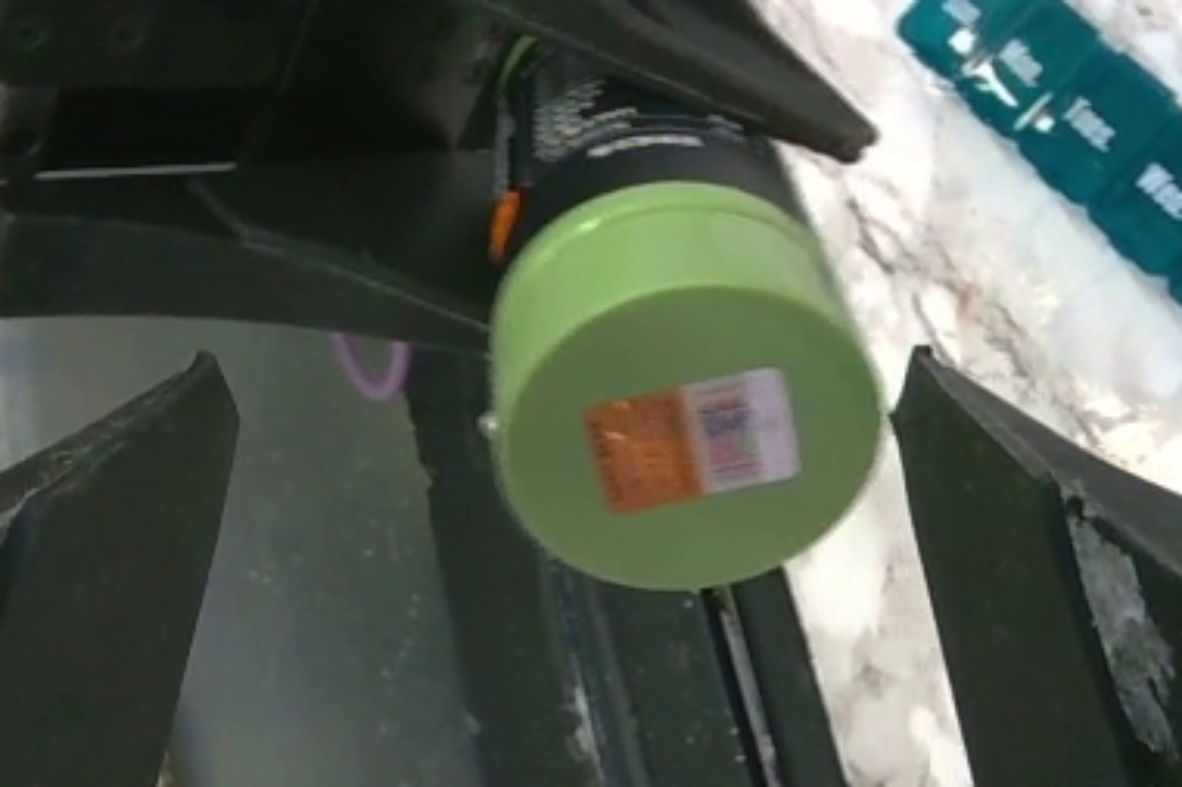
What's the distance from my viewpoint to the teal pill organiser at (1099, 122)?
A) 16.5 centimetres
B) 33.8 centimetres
B

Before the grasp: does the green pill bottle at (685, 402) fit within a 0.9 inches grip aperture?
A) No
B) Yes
A

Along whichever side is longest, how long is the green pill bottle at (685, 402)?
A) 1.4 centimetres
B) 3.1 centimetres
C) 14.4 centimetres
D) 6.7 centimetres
D

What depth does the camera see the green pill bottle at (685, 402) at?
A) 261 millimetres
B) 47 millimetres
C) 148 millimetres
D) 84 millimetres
C

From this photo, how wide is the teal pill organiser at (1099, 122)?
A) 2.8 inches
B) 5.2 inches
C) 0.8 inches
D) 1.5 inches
D

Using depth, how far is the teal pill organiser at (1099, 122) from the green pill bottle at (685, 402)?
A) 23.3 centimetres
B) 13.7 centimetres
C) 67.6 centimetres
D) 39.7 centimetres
A

